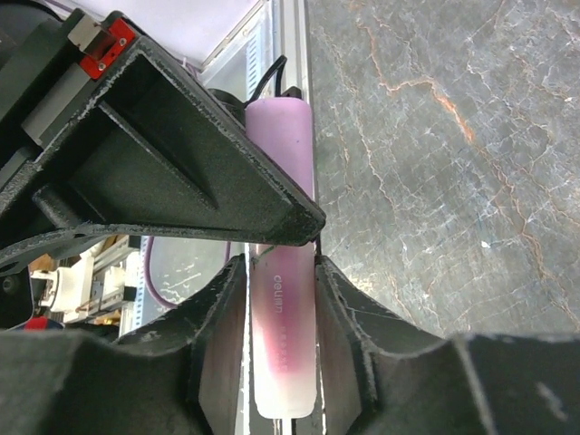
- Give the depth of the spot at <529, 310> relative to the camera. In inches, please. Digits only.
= 9.7
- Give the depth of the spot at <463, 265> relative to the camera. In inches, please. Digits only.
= 11.2
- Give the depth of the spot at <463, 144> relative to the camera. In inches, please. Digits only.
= 11.9
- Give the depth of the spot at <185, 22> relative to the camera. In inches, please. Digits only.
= 25.0
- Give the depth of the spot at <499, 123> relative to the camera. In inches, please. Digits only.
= 11.2
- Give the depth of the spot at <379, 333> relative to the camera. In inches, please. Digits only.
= 3.0
